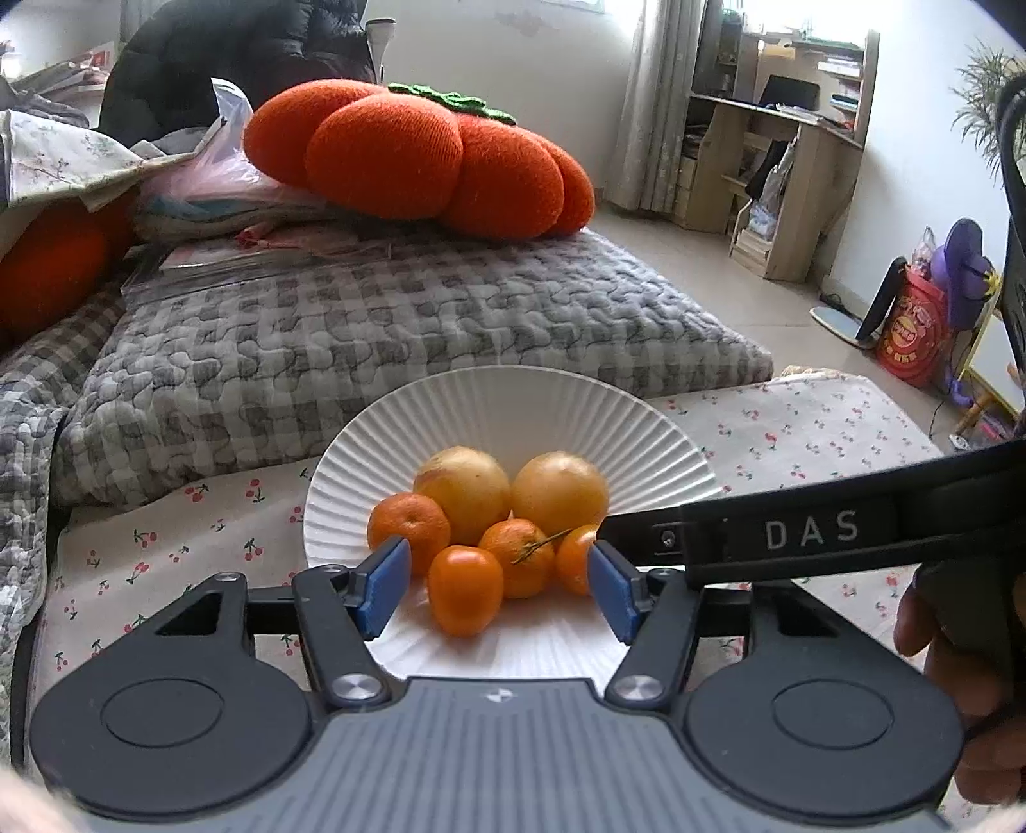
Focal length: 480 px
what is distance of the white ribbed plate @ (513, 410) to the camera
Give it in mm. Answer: Depth: 293 millimeters.
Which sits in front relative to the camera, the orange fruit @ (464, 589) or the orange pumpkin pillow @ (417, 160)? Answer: Closer: the orange fruit
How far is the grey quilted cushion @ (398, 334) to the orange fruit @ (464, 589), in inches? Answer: Somewhere around 7.1 inches.
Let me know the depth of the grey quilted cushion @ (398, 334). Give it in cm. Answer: Looks like 30.0 centimeters.
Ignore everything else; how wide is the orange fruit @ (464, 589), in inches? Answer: I'd put it at 1.2 inches.
